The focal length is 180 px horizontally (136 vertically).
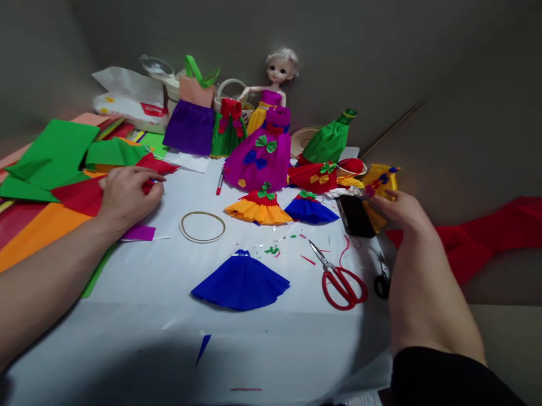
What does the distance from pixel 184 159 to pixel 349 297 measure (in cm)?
54.0

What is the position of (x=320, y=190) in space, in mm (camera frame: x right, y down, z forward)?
(139, -45, 504)

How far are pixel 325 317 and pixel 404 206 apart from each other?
299 mm

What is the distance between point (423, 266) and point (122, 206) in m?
0.470

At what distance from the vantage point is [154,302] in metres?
0.243

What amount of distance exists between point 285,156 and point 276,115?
10.2 cm

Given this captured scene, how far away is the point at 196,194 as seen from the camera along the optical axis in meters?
0.390

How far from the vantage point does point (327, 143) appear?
434mm

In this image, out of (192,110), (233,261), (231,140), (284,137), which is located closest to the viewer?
(233,261)

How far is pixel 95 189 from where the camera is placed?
295mm

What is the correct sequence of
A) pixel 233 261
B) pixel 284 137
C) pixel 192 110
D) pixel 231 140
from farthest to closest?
pixel 231 140 → pixel 192 110 → pixel 284 137 → pixel 233 261

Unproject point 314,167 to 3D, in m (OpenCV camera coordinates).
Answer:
(0.109, -0.120, 0.448)

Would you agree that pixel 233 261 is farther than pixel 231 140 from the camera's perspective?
No

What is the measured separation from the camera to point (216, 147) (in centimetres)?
46.0

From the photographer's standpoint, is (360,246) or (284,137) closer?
(284,137)

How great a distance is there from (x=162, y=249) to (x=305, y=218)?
29.4cm

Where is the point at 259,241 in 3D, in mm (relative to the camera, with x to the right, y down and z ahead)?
(-23, 105, 357)

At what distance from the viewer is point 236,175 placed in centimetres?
41.6

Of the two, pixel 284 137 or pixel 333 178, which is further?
pixel 333 178

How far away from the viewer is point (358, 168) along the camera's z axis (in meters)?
0.540

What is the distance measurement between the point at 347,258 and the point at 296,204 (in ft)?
0.645

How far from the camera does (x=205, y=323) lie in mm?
248

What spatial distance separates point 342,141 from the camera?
1.419 ft
